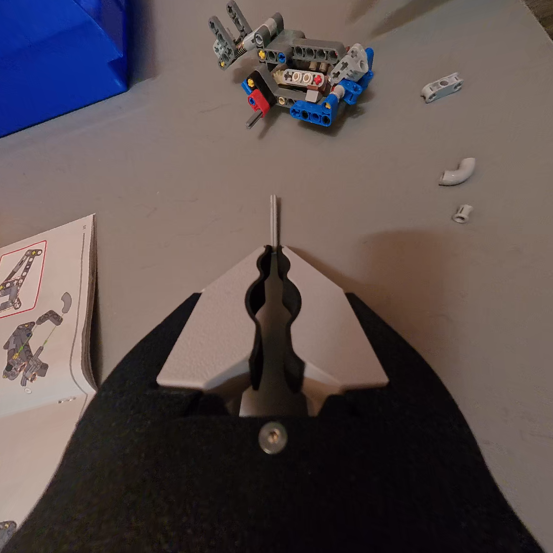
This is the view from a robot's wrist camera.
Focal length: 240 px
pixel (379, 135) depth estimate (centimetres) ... 16
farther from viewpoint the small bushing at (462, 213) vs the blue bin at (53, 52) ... blue bin
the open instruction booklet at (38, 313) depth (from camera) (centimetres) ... 17
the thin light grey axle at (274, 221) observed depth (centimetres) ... 15
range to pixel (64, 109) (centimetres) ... 22
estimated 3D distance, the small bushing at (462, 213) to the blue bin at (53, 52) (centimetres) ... 31
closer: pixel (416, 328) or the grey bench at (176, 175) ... pixel (416, 328)
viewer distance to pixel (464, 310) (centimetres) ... 13
